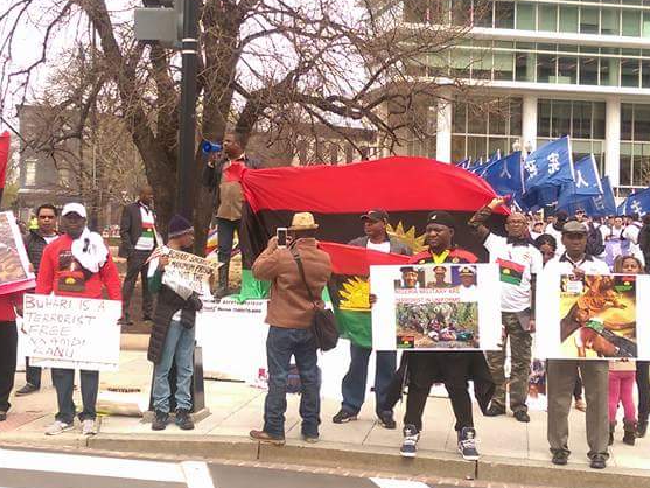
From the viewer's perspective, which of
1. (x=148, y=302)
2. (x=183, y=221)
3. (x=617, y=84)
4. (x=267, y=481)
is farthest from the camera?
(x=617, y=84)

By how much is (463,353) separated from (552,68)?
197 feet

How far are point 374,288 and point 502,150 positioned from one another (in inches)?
2281

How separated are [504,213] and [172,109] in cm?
638

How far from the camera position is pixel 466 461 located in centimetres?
767

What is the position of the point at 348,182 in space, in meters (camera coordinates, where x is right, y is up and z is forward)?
(0.30, 0.78, 11.81)

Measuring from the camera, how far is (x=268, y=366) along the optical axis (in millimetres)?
8104

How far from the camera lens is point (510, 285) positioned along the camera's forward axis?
358 inches

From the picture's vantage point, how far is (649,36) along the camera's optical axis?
65542 mm

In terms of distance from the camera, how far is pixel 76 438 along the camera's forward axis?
8.10 meters

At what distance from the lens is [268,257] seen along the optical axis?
7.89 metres

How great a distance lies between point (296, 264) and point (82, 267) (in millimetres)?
1952

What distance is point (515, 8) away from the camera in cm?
6361

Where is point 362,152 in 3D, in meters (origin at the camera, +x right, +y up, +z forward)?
(0.69, 1.71, 17.25)

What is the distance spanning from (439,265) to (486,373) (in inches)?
38.7

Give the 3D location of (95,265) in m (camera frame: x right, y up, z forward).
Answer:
(-2.05, -0.19, 8.17)

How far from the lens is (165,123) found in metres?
15.4

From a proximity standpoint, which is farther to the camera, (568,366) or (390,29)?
(390,29)

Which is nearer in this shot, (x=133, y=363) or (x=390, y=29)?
(x=133, y=363)

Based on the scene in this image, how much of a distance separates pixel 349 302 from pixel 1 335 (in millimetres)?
3405

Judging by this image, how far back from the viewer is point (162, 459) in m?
7.81

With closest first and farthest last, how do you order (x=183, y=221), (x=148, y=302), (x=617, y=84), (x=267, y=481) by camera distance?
(x=267, y=481), (x=183, y=221), (x=148, y=302), (x=617, y=84)

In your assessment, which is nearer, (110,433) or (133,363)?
(110,433)
